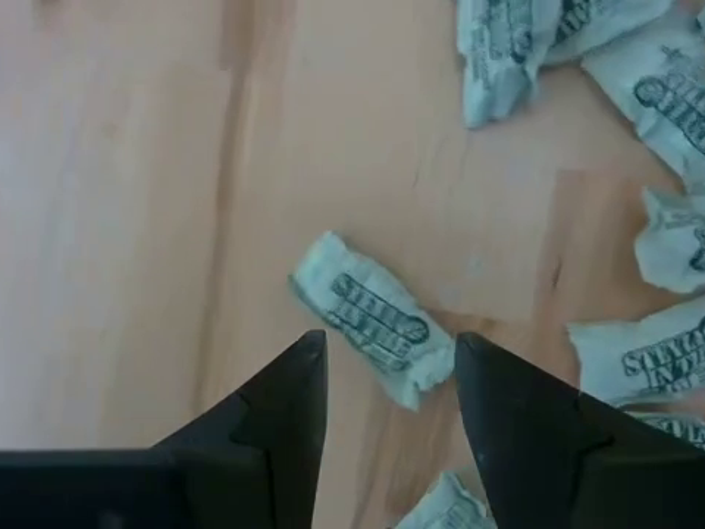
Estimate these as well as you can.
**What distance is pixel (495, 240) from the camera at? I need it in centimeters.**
About 14.5 centimeters.

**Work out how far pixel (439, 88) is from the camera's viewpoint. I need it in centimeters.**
About 14.6 centimeters.

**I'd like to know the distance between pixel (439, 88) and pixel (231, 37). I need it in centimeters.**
About 6.8 centimeters.

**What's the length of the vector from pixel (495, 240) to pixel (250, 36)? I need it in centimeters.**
About 10.0 centimeters.

